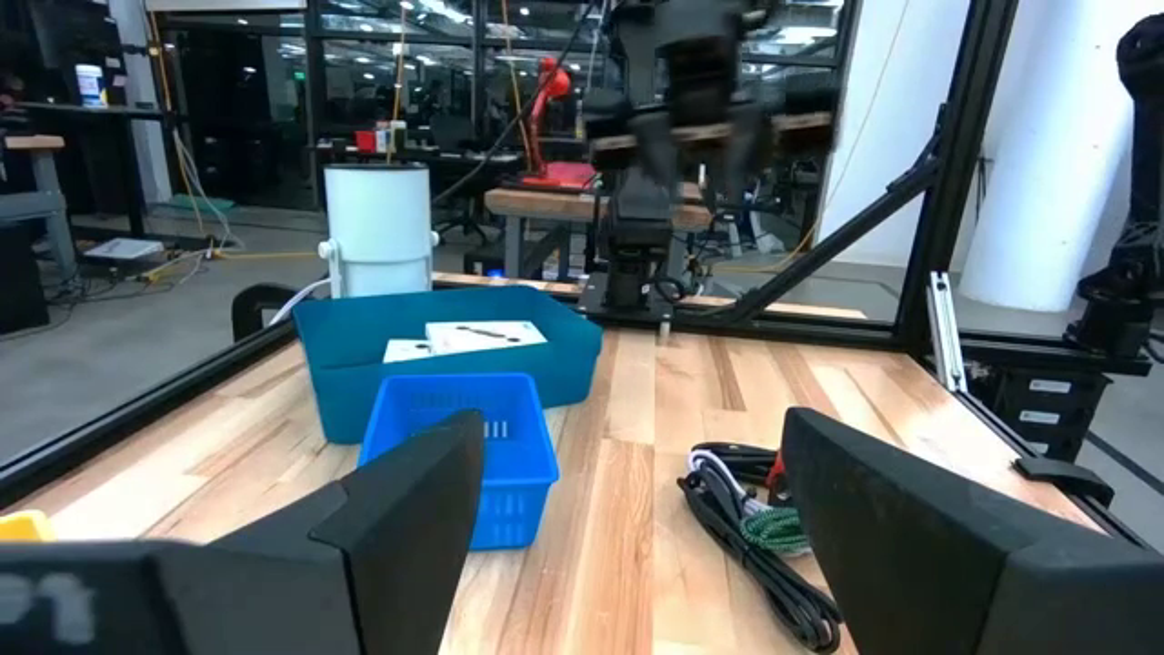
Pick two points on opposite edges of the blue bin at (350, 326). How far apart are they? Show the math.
Actual size ≈ 25.4 cm
Edge pixels: (311, 376), (594, 324)
Size in the image = √((594 − 311)² + (376 − 324)²) = 288 px
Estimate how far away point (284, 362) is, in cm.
60.0
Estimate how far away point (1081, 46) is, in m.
2.998
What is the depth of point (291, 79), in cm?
434.7
